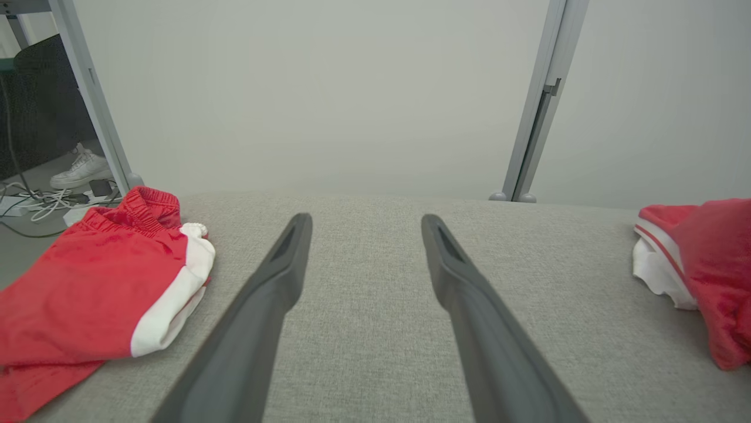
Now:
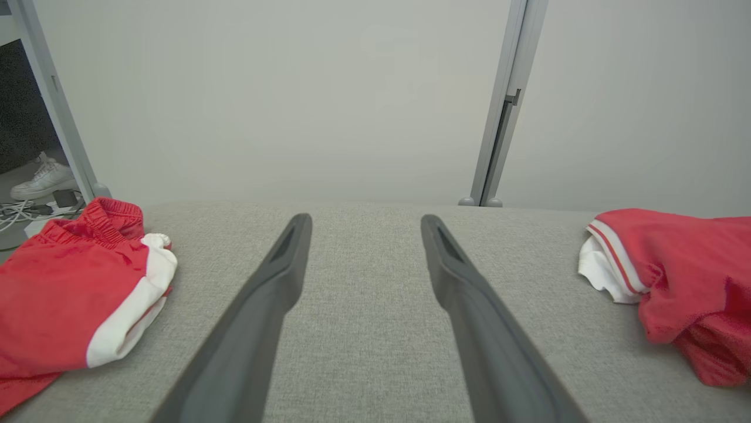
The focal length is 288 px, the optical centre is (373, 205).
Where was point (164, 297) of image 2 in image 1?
[204, 287]
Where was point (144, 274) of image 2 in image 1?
[184, 263]
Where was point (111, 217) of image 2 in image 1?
[149, 205]
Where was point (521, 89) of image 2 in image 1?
[561, 79]
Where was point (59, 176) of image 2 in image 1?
[95, 166]
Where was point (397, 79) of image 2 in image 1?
[429, 68]
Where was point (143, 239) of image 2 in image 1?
[182, 229]
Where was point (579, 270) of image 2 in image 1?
[634, 272]
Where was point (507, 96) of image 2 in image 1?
[545, 86]
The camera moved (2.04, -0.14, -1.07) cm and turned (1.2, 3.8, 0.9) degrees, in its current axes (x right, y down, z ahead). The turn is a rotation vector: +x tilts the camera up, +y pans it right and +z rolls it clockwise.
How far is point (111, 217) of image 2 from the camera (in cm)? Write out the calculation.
Match in image 1: (149, 205)
Lens distortion: too large to triangulate
Depth ~ 31.8 cm
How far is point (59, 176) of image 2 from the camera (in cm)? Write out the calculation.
Match in image 1: (95, 166)
Lens distortion: too large to triangulate
Depth ~ 112.6 cm
